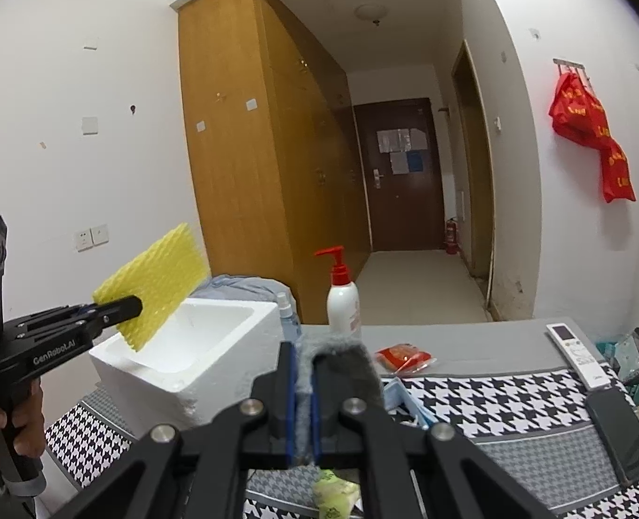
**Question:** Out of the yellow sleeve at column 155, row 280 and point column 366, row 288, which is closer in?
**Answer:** The yellow sleeve at column 155, row 280.

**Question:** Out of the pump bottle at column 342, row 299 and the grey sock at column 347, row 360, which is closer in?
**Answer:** The grey sock.

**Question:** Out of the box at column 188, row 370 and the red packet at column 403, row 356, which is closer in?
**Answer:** The box.

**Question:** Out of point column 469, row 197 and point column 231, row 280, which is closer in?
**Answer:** Point column 231, row 280.

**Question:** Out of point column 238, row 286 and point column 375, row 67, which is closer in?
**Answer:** Point column 238, row 286.

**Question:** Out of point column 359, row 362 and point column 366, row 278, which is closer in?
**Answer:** Point column 359, row 362.

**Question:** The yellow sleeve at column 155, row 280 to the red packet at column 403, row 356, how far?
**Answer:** 35.3 cm.

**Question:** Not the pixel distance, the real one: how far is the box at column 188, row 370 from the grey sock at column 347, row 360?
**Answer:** 16.1 cm.

